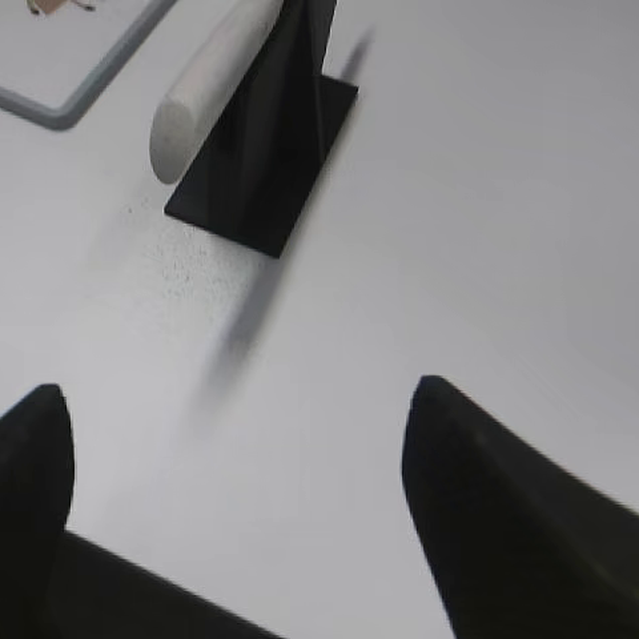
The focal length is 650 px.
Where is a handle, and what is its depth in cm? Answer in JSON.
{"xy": [209, 93], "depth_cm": 25.5}
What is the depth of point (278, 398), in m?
0.356
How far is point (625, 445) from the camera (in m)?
0.356
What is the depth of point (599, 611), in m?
0.061
